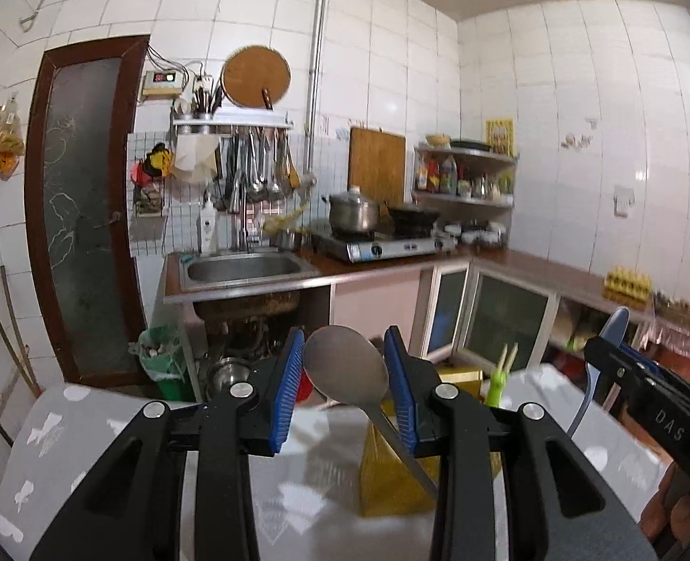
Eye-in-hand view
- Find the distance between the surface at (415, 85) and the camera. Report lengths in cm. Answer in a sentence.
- From the lens, the surface at (415, 85) is about 170.5 cm away.
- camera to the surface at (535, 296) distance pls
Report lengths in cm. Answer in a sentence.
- The z-distance from the camera to the surface at (535, 296) is 125.7 cm.
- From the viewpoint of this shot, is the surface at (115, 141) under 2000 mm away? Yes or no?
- Yes.
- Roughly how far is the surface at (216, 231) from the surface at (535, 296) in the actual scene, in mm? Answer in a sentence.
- The segment joining the surface at (216, 231) and the surface at (535, 296) has a length of 1608 mm.
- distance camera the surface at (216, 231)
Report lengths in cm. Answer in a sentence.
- The surface at (216, 231) has a depth from the camera of 132.1 cm.
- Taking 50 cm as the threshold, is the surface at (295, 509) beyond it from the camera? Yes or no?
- No.
